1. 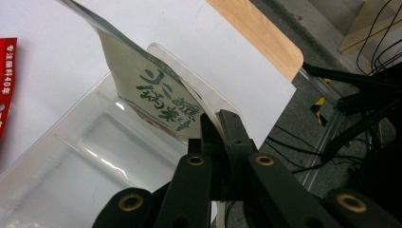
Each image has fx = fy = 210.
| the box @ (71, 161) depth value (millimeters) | 226 |
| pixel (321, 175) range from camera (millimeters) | 1051 |
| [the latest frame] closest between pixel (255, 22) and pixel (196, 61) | pixel (196, 61) |
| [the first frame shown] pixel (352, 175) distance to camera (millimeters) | 1109 |
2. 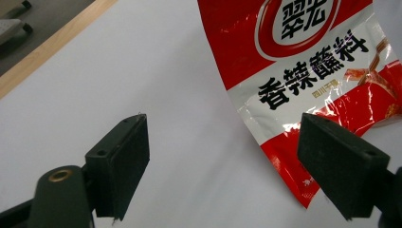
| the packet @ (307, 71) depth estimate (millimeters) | 186 |
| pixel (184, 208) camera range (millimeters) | 195 |
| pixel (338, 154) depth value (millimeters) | 73 |
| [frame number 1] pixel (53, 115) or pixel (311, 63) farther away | pixel (311, 63) |
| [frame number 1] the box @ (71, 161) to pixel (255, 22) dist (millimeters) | 358 |
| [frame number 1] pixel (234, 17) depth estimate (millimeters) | 360 |
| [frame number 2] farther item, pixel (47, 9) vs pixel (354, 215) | pixel (47, 9) |
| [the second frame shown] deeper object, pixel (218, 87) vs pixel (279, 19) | pixel (218, 87) |
